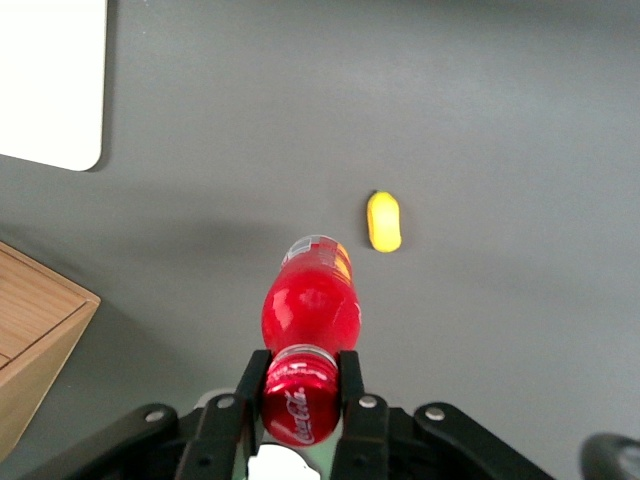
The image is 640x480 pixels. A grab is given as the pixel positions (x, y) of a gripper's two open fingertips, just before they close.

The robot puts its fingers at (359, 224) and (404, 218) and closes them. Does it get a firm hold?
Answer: Yes

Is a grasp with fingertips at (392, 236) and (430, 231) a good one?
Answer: No

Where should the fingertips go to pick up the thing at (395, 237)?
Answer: [[361, 222], [402, 218]]

